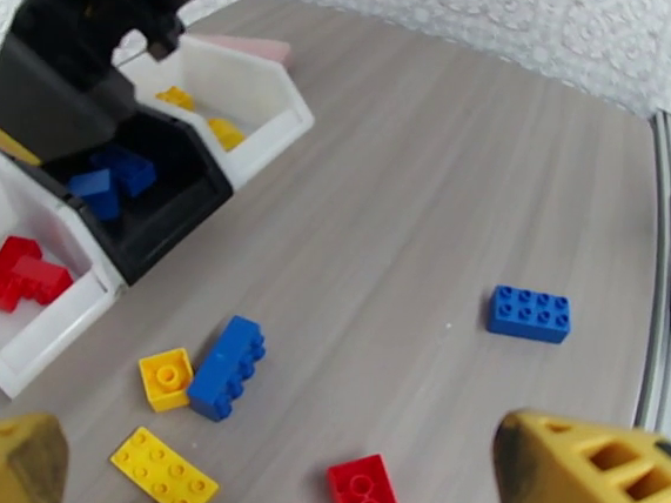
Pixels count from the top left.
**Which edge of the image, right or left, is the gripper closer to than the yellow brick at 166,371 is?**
Right.

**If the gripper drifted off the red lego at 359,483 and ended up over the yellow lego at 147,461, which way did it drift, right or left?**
Left.

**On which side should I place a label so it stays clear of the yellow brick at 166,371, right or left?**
Right.

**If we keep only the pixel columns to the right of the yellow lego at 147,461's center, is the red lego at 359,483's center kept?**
Yes.

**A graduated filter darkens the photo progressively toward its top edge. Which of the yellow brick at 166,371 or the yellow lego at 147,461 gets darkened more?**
The yellow brick.

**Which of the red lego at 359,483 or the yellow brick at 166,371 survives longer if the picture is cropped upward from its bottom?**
The yellow brick.

